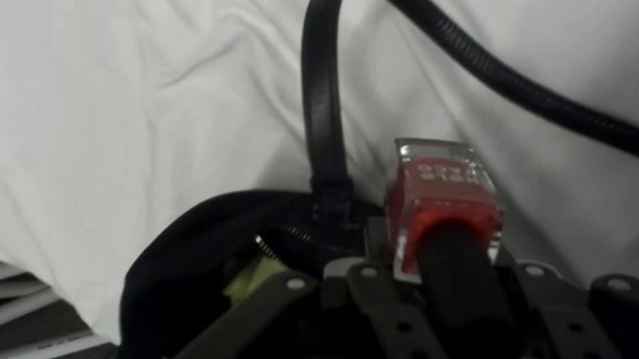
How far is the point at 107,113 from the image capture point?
15.77 inches

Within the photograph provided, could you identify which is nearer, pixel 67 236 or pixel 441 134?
pixel 441 134

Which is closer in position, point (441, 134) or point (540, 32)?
point (540, 32)

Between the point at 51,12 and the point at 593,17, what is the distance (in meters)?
0.382

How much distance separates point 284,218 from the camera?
9.16 inches

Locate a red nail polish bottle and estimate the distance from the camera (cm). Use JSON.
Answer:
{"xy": [444, 182], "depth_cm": 14.5}

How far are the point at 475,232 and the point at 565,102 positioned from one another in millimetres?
153

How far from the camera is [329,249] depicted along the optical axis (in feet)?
0.824

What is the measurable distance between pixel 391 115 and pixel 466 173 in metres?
0.148

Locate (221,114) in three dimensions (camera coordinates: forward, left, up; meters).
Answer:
(0.350, 0.069, 0.046)

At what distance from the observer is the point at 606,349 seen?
0.089 m

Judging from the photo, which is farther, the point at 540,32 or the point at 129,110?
the point at 129,110

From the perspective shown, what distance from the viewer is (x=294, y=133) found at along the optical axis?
1.063 feet

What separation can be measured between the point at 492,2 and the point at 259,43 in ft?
0.470

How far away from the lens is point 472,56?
26.6cm

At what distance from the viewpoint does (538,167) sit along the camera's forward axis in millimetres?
268

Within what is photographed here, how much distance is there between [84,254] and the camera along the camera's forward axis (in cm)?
45.8

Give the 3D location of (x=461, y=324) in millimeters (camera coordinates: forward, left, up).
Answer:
(105, -30, -31)
